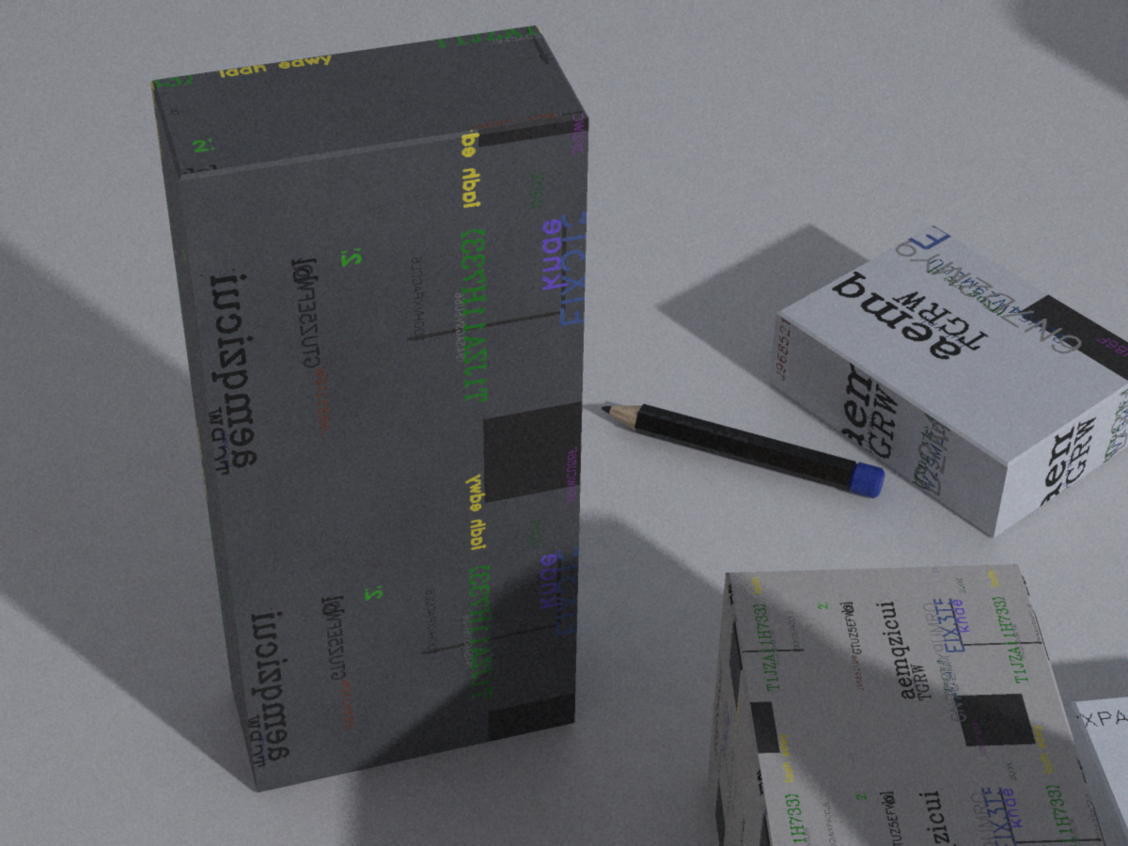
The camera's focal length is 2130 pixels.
Question: Find the distance between the pencil @ 752,448 and the camera.
(A) 376 millimetres
(B) 229 millimetres
(C) 1016 millimetres
(D) 618 millimetres
Answer: D

Question: Please verify whether the lens is less than 1100 millimetres from the box @ 386,389.
(A) No
(B) Yes
Answer: B

Question: Find the distance between the box @ 386,389 and the pencil @ 752,448.
(A) 128 millimetres
(B) 186 millimetres
Answer: B

